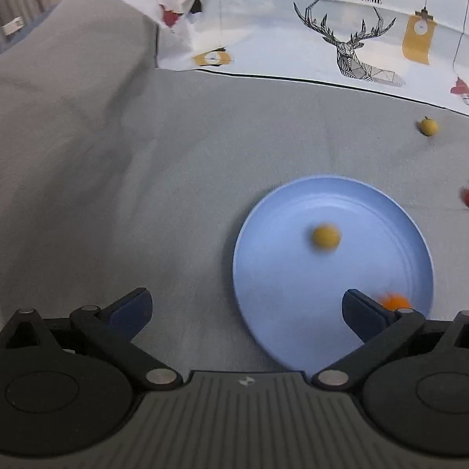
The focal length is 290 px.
Query: Ranking the yellow-green fruit @ (326, 235) and the yellow fruit @ (429, 127) by distance from the camera, which comes out farther?
Result: yellow fruit
Query: I'm about to grab the yellow-green fruit @ (326, 235). How wide is it? [inches] A rough figure will do. Digits only.
Result: 1
